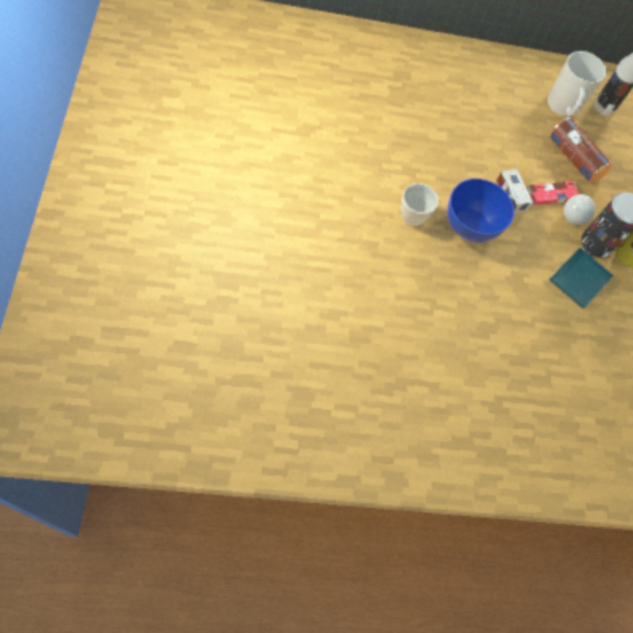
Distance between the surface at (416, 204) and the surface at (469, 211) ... 104 mm
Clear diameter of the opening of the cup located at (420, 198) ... 61 mm
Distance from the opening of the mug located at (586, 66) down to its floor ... 94 mm
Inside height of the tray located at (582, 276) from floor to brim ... 9 mm
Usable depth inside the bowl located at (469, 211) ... 59 mm
